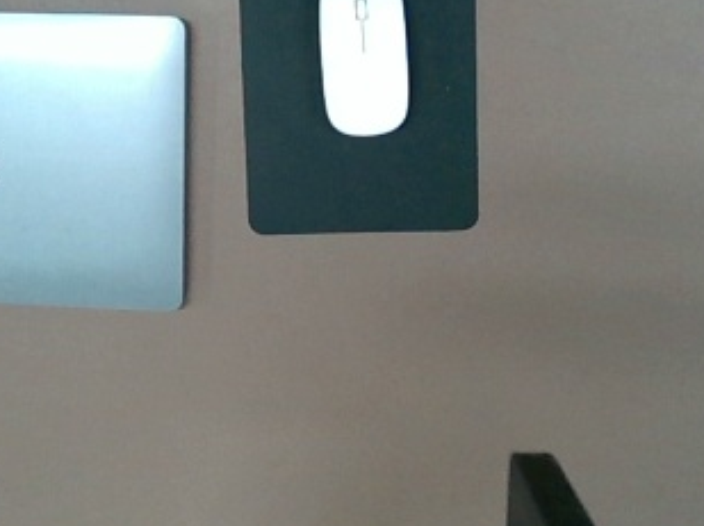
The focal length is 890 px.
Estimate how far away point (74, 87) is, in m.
0.62
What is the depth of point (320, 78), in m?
0.62
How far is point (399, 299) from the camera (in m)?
0.64
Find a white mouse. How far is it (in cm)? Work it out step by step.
Pixel: (365, 28)
Opposite edges: (323, 54), (407, 50)
Size in pixels = sqrt((407 - 323)^2 + (54 - 50)^2) = 84 px
Physical size ≈ 5.7 cm
Depth = focal length * physical size / size in pixels = 890 * 5.7 / 84 = 60.4 cm
